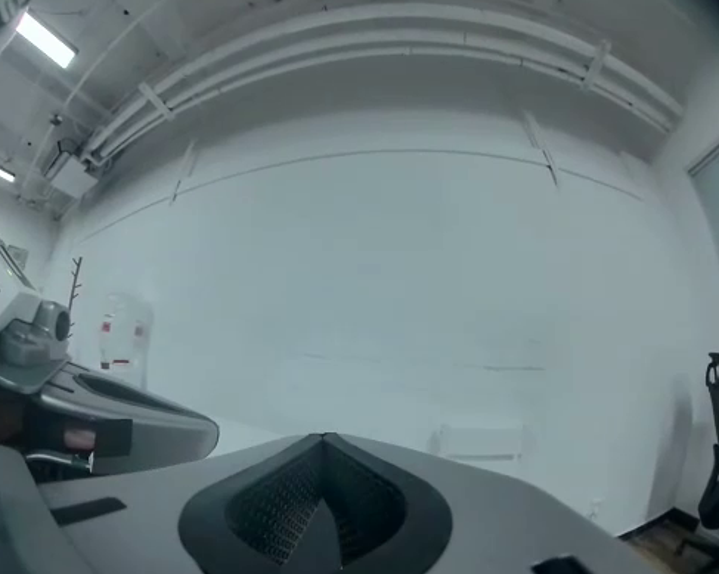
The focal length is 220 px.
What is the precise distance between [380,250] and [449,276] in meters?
0.312

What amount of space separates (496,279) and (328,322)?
732mm

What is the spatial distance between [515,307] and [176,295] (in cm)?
172.1

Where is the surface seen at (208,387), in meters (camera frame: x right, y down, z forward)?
(-0.731, 0.475, 0.866)

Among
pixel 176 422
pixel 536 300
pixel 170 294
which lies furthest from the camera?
pixel 170 294

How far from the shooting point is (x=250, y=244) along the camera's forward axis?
1.075 metres

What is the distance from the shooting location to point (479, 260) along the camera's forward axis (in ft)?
3.033

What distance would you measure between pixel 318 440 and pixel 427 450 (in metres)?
0.868

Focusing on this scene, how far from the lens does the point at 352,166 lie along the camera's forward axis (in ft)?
3.803

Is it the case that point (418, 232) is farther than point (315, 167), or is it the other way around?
point (315, 167)

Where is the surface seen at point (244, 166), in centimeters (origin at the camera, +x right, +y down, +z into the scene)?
(-71.3, -80.8, 127.1)

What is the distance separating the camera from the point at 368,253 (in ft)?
3.230

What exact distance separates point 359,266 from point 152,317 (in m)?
1.298

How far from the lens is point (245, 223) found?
1123 mm

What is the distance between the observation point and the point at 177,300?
3.415 ft

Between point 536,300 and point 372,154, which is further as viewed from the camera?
point 372,154

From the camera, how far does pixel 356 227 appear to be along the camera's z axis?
3.381 feet

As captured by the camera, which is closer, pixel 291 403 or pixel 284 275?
pixel 291 403

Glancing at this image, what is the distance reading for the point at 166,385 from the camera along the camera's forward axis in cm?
89.0

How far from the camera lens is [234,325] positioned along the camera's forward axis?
3.114 ft

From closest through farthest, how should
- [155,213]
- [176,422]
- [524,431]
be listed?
[176,422] < [524,431] < [155,213]

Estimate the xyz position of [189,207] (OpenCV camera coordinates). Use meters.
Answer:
(-1.126, -0.588, 1.255)

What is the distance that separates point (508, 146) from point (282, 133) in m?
1.383
